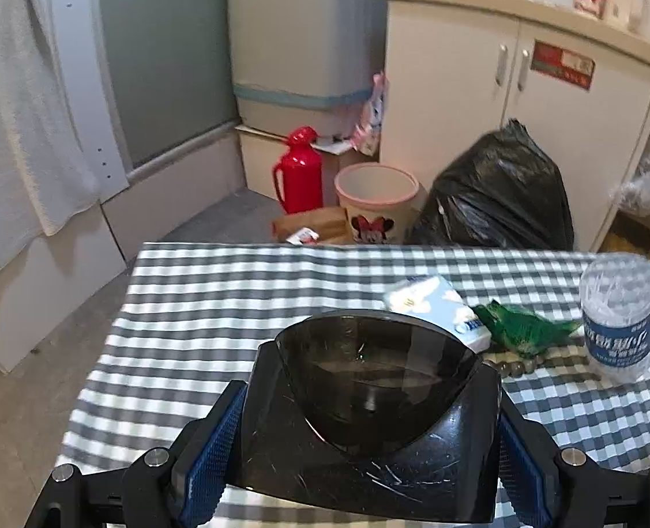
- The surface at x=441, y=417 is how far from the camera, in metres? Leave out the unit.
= 0.077
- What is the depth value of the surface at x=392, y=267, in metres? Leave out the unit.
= 0.309
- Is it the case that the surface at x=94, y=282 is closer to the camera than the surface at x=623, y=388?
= No.
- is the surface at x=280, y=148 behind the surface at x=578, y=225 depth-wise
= Yes.
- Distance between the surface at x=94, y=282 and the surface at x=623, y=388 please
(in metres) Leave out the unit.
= 1.319
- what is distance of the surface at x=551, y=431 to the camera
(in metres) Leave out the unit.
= 0.182
